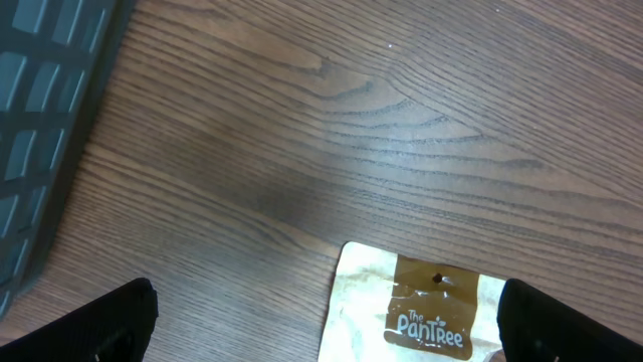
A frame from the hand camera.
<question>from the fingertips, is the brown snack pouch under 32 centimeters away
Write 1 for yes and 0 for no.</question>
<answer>1</answer>
